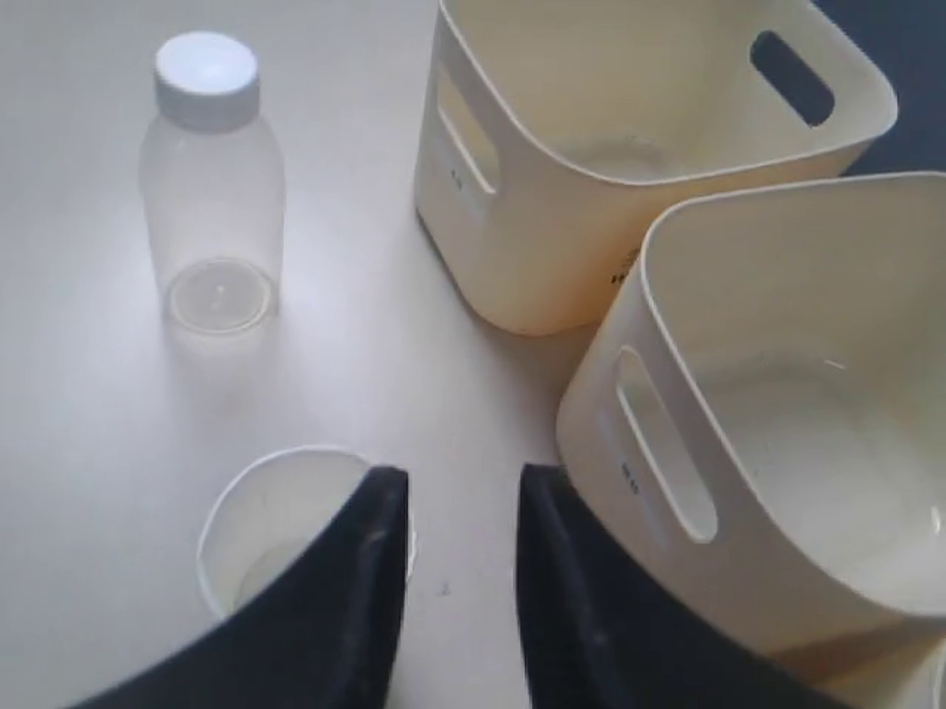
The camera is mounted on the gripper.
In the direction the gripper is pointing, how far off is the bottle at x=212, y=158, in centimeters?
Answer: 19.2
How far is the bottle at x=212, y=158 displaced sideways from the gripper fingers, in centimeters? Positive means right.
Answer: -9.9
